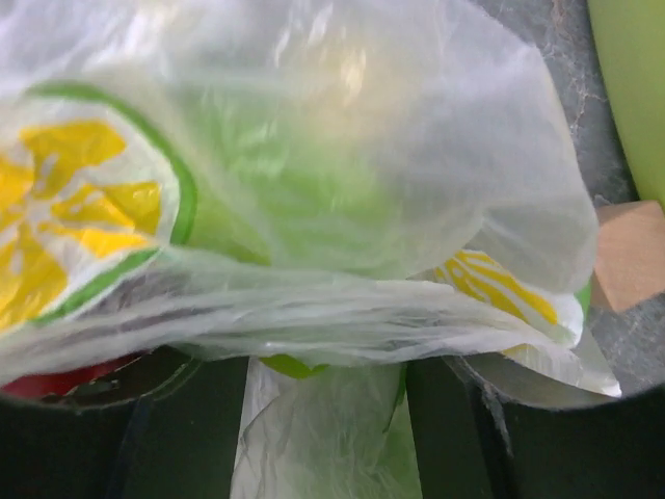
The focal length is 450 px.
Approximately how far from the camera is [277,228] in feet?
0.295

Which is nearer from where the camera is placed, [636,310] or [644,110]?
[644,110]

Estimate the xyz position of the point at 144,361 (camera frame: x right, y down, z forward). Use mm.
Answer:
(-37, 22, 88)

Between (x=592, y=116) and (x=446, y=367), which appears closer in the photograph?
(x=446, y=367)

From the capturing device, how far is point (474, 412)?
0.074m

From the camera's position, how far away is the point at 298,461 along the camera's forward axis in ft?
0.478

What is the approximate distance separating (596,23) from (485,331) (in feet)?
0.452

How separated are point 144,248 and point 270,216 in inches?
0.95

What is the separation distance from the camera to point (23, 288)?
0.260 feet

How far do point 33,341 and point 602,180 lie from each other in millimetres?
198

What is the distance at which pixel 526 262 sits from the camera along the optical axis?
0.104 m

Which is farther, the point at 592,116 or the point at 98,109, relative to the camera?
the point at 592,116

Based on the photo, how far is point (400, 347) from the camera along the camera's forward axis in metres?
0.098

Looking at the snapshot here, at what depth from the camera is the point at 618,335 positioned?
18.3 centimetres

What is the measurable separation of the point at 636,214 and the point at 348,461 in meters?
0.127

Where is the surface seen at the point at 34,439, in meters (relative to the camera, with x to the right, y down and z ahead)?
(-0.030, 0.019, 0.045)

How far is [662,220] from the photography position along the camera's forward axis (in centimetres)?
15.2
